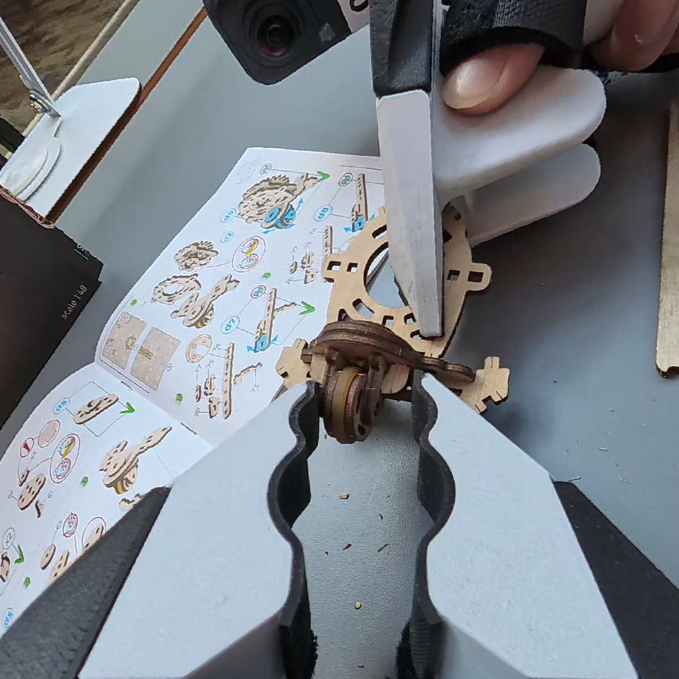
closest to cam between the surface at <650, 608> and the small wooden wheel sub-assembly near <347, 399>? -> the surface at <650, 608>
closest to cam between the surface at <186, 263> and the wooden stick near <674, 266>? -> the wooden stick near <674, 266>
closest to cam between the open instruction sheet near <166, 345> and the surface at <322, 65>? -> the open instruction sheet near <166, 345>
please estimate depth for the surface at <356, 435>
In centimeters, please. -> 13.5 cm from the camera.
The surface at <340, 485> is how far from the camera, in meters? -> About 0.171 m from the camera.
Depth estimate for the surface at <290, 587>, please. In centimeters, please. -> It's about 7.1 cm away.
